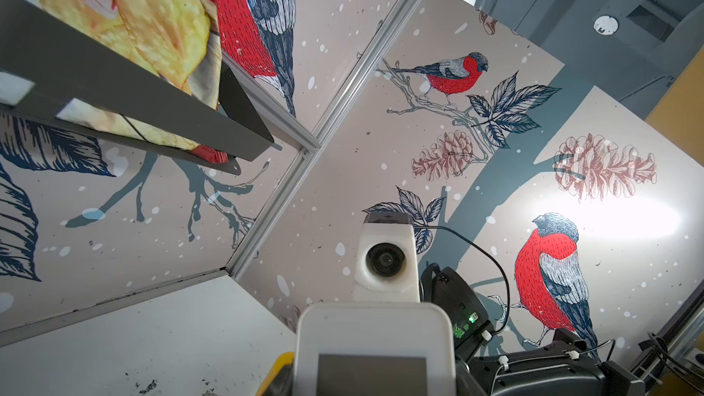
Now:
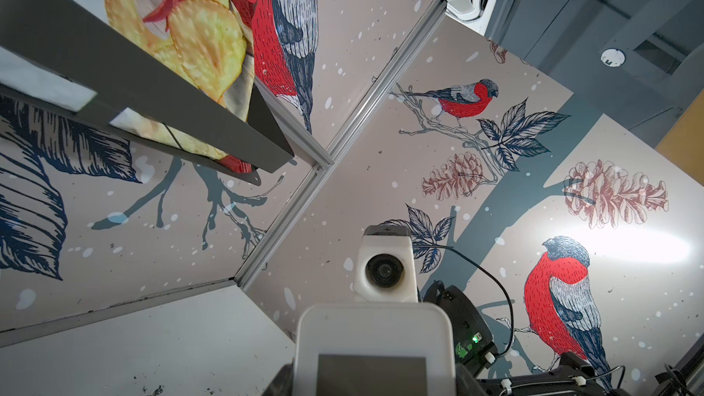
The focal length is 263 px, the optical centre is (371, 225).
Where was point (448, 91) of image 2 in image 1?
[436, 67]
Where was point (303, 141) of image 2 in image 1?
[286, 124]
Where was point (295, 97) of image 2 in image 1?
[275, 78]
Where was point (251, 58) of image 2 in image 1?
[216, 36]
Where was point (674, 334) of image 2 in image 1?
[657, 303]
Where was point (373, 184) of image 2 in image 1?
[362, 166]
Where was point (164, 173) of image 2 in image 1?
[139, 165]
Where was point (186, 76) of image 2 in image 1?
[142, 59]
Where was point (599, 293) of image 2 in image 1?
[587, 267]
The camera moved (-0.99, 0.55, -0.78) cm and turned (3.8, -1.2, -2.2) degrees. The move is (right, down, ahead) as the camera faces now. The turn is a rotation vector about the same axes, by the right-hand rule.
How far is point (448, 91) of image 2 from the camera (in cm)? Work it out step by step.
Same point in image 1: (436, 67)
Lens distortion: small, but non-square pixels can throw off triangulation
Depth ~ 72.8 cm
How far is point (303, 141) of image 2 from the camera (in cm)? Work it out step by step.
Same point in image 1: (286, 124)
Lens distortion: small
With the camera's turn undone = (286, 124) rotated by (-3.8, 1.2, 2.2) degrees = (297, 141)
Shift in x = 297 - 303 = -6 px, too small to triangulate
Depth ~ 56.6 cm
